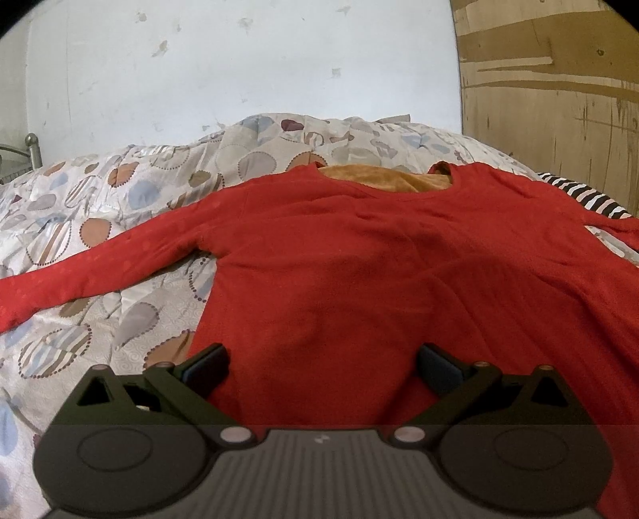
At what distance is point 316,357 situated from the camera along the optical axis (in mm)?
136

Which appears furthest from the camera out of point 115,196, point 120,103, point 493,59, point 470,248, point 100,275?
point 120,103

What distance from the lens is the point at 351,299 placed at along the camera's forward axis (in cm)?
16.3

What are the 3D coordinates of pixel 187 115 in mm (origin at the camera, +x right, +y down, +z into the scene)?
(-615, -729, 1094)

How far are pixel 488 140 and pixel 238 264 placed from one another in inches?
50.89

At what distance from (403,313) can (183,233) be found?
0.210 meters

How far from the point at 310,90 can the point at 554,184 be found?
1046 mm

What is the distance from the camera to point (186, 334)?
16.9 centimetres

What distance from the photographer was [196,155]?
0.408m

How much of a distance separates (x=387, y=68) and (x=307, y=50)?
36.8cm

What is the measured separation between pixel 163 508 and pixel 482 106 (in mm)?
1456

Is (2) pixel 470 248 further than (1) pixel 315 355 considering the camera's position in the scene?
Yes

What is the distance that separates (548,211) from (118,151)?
0.686 metres

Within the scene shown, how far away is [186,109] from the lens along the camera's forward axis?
42.46 inches

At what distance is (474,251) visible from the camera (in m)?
0.194

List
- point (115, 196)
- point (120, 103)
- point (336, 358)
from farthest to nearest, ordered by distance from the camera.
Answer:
point (120, 103), point (115, 196), point (336, 358)

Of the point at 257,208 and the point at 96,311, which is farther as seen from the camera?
the point at 257,208

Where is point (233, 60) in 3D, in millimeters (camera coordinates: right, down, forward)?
(-391, -948, 997)

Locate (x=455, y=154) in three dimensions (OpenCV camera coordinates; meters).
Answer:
(0.217, -0.201, 0.424)

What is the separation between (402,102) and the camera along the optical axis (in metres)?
1.164

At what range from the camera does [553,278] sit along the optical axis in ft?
0.523

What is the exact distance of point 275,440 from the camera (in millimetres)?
56

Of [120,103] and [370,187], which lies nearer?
[370,187]
